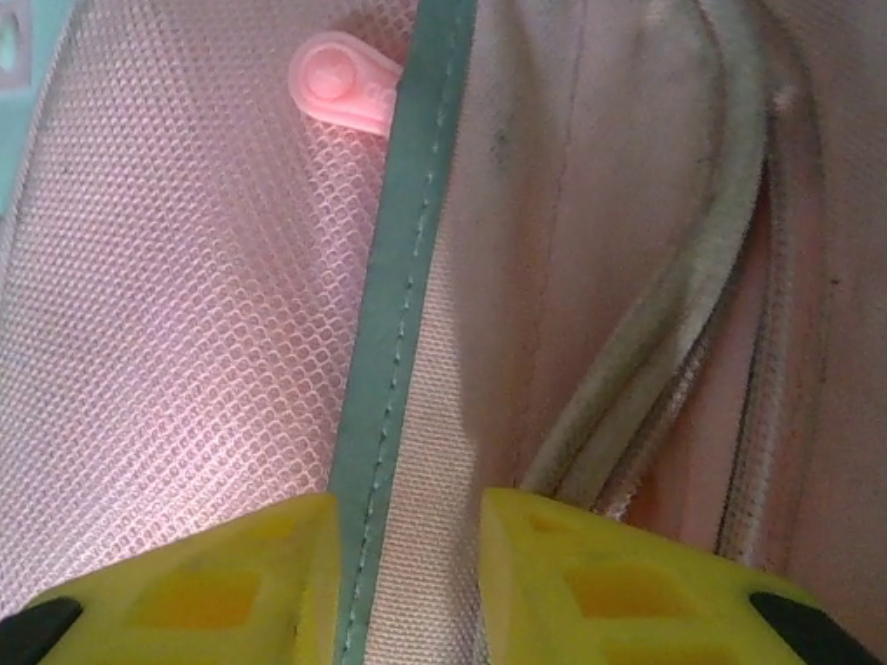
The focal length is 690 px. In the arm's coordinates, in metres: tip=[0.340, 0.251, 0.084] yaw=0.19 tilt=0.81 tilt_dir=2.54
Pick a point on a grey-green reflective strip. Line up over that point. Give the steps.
Grey-green reflective strip: at (402, 231)
Where the gripper would land: (407, 527)
Error right in the image ≈ 0.000 m
Error up in the image ≈ 0.040 m
Image right, in the arm's axes = (cos(yaw), sin(yaw)) = (cos(0.19), sin(0.19)) = (0.982, 0.189)
Image up, in the arm's axes = (-sin(yaw), cos(yaw)) = (-0.189, 0.982)
Move = error right · image right + error up · image up = 0.000 · (0.982, 0.189) + 0.040 · (-0.189, 0.982) = (-0.008, 0.039) m
New position = tip + move = (0.340, 0.251) + (-0.008, 0.039) = (0.332, 0.290) m
Length of the move = √((-0.008)² + 0.039²) = 0.040 m
Lined up before moving (within 0.02 m)? 0.040 ≥ 0.02, so no
